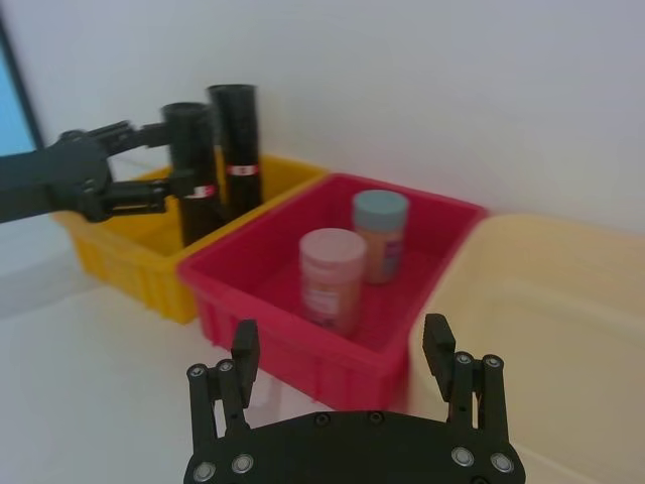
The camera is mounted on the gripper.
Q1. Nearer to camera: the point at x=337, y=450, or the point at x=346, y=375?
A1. The point at x=337, y=450 is nearer.

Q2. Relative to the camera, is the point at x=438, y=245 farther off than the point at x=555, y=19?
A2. yes

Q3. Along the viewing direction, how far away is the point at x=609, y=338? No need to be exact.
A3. Somewhere near 0.32 m.

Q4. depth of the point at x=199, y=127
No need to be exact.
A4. Its depth is about 0.33 m.

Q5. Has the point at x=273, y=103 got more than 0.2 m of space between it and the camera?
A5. yes

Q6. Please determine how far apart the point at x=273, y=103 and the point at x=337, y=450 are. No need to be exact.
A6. ~0.44 m

